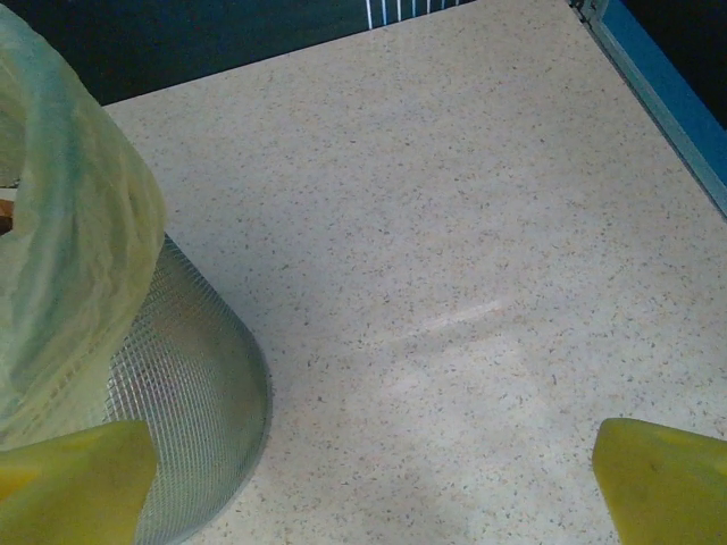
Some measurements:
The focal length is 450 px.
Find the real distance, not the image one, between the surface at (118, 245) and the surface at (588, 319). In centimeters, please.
35.8
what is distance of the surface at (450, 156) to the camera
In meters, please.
0.453
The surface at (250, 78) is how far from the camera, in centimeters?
52.7
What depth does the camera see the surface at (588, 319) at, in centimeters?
37.3
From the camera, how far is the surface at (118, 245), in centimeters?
13.7
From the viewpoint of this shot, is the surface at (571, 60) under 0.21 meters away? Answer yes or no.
No
